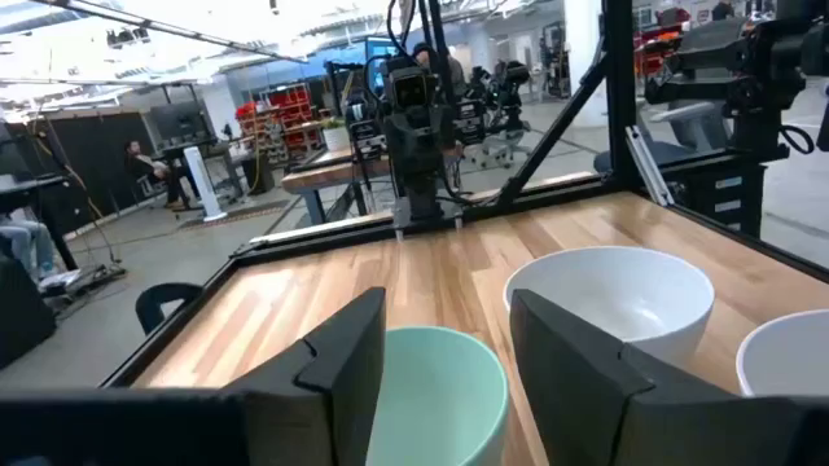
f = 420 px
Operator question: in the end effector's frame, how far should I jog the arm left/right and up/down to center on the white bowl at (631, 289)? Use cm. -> right 18.0; down 11.6
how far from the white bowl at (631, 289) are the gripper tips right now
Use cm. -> 32.0
